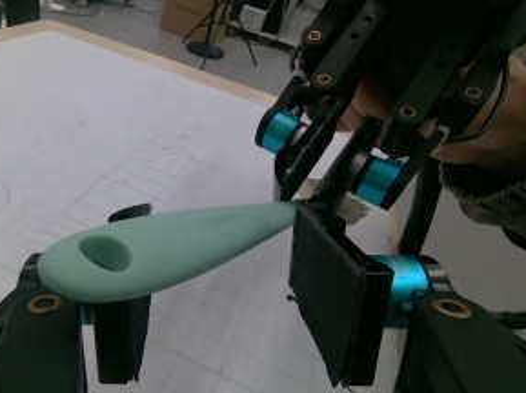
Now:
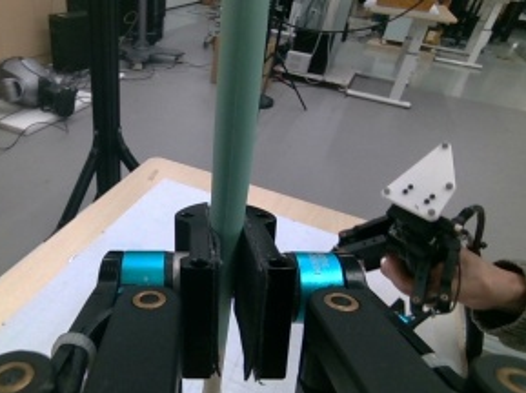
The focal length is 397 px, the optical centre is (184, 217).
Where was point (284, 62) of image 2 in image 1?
[239, 17]
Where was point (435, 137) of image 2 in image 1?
hidden
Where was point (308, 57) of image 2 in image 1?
[263, 13]
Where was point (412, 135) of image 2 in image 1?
hidden
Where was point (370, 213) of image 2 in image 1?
hidden
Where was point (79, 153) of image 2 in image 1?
out of view
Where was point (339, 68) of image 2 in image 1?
[293, 31]
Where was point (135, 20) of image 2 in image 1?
out of view
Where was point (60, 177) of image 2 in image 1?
out of view
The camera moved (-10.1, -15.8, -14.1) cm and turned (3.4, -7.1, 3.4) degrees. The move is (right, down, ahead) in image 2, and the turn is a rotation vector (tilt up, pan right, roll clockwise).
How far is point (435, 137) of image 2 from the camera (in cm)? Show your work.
In image 1: hidden, so can't triangulate
Depth ≈ 264.7 cm
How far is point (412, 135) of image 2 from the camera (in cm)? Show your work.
In image 1: hidden, so can't triangulate
Depth ≈ 263.1 cm
